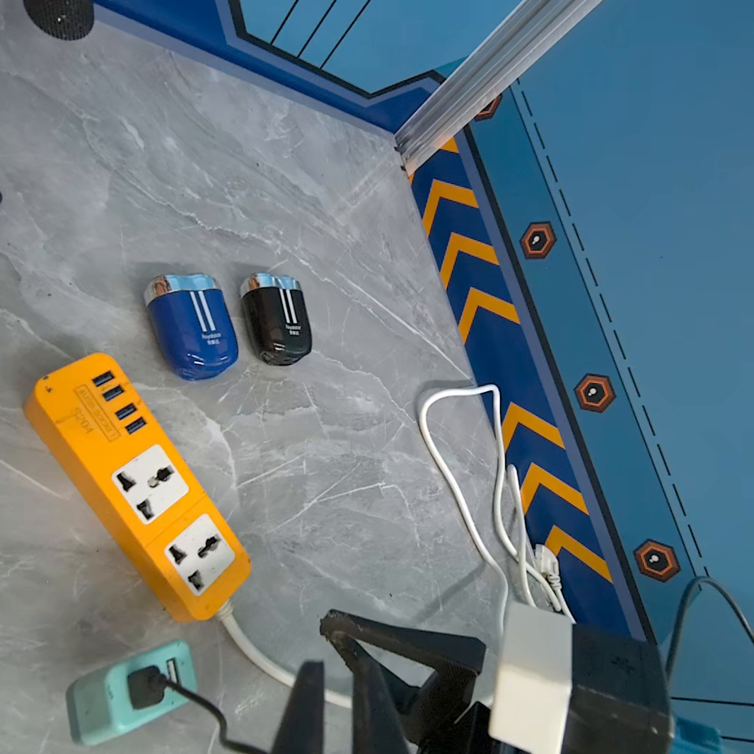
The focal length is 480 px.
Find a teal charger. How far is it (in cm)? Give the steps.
Pixel: (109, 702)
Opposite edges: (119, 662), (142, 725)
Size in the image = sqrt((142 - 119)^2 + (725 - 662)^2) = 67 px
True size: about 2.9 cm
Depth = focal length * true size / size in the image = 480 * 2.9 / 67 = 20.8 cm
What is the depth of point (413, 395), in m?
0.523
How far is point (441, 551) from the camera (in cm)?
48.1
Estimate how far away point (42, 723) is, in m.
0.243
